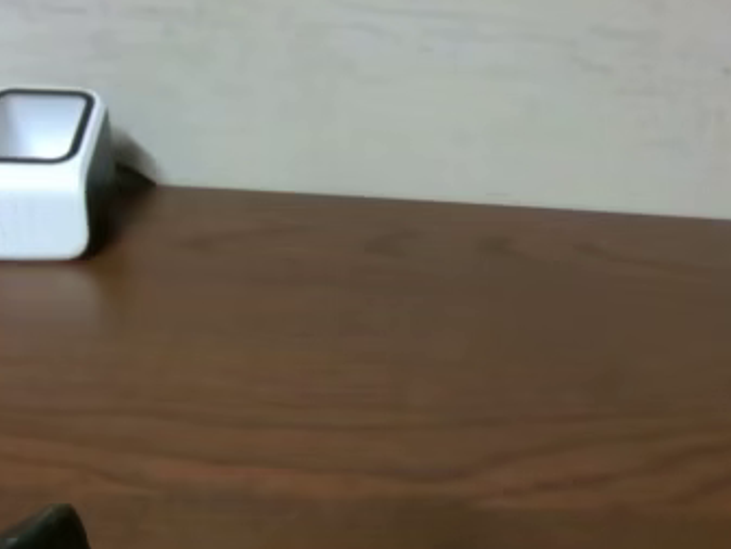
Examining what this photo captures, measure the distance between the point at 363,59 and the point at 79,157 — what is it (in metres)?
0.223

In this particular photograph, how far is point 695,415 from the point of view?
373 mm

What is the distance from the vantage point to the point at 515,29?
21.50 inches

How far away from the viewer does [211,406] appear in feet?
1.217

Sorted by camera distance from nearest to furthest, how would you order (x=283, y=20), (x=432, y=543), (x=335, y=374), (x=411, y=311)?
(x=432, y=543), (x=335, y=374), (x=411, y=311), (x=283, y=20)

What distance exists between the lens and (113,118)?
60.4 cm

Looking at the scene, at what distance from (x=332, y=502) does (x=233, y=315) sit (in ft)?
0.549

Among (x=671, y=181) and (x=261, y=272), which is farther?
(x=671, y=181)

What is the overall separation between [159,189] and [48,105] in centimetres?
11.3

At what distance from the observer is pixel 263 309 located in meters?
0.455

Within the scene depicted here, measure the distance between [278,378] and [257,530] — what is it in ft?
0.348

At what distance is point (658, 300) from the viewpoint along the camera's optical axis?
48.1 centimetres

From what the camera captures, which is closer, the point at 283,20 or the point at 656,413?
the point at 656,413

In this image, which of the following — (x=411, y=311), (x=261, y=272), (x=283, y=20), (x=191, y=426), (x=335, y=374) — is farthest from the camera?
(x=283, y=20)

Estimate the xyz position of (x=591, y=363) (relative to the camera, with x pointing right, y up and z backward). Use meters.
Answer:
(0.136, -0.054, -0.413)

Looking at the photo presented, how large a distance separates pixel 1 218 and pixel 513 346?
1.122 feet

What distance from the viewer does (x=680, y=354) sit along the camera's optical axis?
42.3 cm

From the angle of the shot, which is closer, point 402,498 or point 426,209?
point 402,498

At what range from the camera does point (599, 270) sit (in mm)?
517

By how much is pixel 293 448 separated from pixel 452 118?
33.6 centimetres

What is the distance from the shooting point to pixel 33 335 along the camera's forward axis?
0.425 meters

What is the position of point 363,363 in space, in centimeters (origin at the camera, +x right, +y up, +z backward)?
(0.0, -5.2, -40.8)

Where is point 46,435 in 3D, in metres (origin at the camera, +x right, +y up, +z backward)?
(-0.153, -0.078, -0.351)
